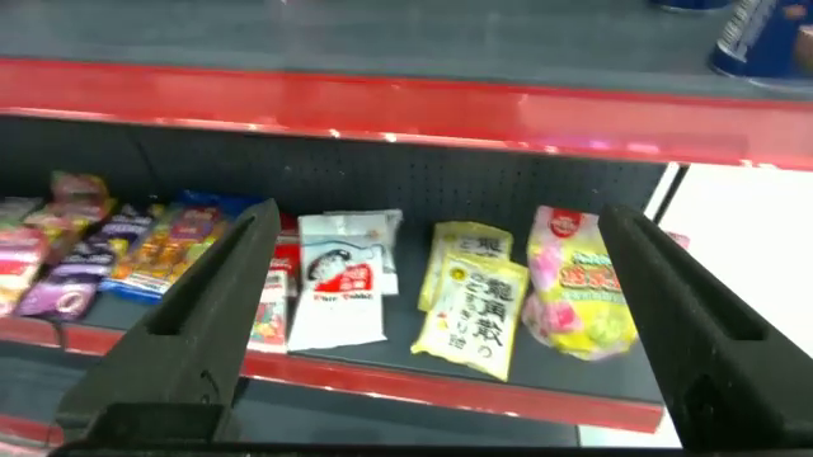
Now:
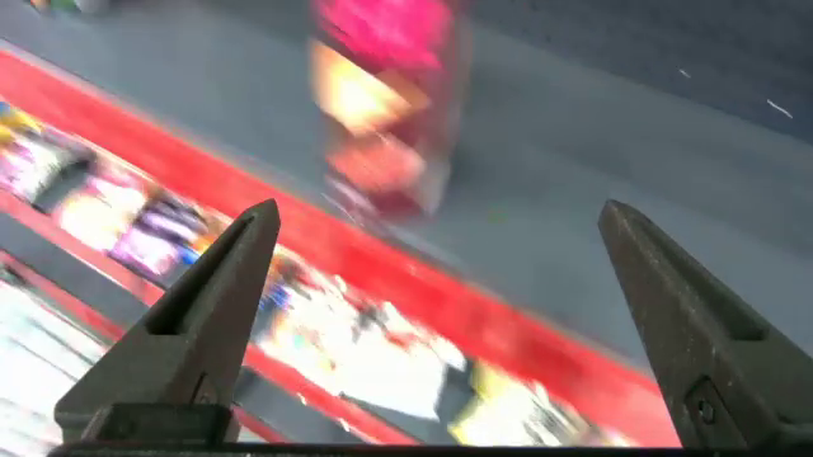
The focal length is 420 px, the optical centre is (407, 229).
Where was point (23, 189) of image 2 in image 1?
out of view
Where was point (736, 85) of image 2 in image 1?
out of view
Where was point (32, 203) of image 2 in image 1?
out of view
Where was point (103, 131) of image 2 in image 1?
out of view
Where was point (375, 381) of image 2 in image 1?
[323, 332]
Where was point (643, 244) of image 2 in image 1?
on the gripper
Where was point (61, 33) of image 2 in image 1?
out of view
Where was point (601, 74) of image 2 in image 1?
out of view
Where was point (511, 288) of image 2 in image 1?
[334, 67]
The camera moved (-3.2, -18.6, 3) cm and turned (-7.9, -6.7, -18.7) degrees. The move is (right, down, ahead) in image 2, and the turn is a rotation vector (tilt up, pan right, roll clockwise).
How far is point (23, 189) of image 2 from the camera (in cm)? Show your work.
In image 1: out of view, so can't triangulate
Depth ~ 73.9 cm
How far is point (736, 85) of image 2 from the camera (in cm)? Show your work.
In image 1: out of view, so can't triangulate
Depth ~ 38.0 cm
